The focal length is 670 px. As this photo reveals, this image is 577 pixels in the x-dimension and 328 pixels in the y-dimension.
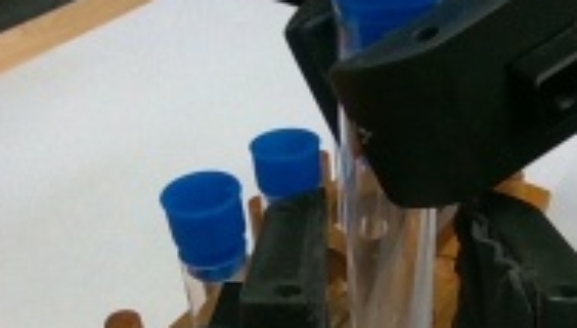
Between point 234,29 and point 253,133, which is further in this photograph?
point 234,29

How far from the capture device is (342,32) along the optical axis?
0.074 meters

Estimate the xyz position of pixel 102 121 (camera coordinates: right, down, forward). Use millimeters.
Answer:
(-109, -24, 407)

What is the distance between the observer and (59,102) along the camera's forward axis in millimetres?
427

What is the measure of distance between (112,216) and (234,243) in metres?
0.211

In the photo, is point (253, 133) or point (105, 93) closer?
point (253, 133)

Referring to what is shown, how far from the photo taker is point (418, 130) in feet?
0.230

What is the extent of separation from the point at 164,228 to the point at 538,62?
0.885ft

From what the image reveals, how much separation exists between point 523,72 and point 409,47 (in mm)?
13

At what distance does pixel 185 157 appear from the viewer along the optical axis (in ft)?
1.225

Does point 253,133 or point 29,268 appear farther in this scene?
point 253,133

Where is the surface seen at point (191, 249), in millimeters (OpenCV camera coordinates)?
(-19, 18, 136)

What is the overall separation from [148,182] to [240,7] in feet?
0.741

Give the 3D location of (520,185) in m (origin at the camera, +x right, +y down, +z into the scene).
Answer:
(0.106, 0.010, 0.299)

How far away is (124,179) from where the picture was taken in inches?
14.10

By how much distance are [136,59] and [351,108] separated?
41.9cm

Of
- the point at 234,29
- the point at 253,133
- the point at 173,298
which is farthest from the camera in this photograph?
the point at 234,29

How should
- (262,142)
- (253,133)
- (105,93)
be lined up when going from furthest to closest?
(105,93) > (253,133) > (262,142)

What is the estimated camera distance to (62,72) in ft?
1.517

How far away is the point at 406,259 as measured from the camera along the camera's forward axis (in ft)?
0.270

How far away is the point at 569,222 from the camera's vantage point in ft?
1.025

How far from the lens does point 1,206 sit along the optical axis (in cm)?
34.5
